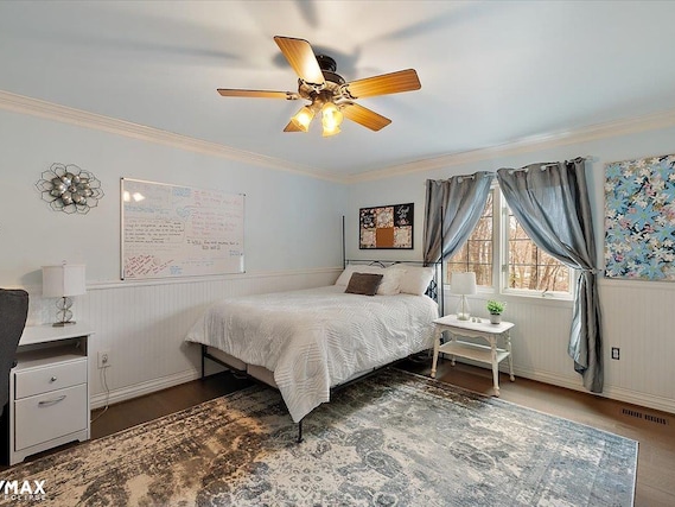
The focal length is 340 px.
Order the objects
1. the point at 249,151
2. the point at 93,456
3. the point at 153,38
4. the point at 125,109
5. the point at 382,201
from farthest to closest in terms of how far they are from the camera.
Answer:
the point at 382,201
the point at 249,151
the point at 125,109
the point at 93,456
the point at 153,38

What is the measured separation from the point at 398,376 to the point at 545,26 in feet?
9.99

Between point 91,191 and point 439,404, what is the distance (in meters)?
3.44

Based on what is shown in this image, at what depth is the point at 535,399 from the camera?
9.62 ft

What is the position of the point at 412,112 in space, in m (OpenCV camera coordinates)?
(0.61, -1.14, 2.69)

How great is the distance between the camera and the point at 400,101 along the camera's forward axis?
250cm

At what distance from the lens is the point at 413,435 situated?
7.76 feet

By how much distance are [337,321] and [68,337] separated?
1.84 m

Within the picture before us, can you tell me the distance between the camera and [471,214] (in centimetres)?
374

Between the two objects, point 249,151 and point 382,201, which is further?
point 382,201

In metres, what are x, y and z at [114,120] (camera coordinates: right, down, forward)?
(-1.89, -1.13, 2.90)

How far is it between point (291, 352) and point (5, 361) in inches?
60.4

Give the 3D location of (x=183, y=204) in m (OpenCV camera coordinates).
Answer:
(-1.53, -0.48, 3.37)

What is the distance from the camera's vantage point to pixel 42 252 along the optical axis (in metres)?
2.65

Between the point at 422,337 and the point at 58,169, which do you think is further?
the point at 422,337

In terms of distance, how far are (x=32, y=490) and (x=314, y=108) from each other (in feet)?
8.84

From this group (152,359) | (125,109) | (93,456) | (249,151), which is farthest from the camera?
(249,151)

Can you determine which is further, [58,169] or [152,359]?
[152,359]

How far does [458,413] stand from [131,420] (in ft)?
8.46

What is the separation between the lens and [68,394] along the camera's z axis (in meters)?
2.32

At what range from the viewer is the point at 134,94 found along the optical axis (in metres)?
2.44

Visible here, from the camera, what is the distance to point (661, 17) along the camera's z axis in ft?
5.14

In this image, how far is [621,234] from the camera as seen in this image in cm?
285
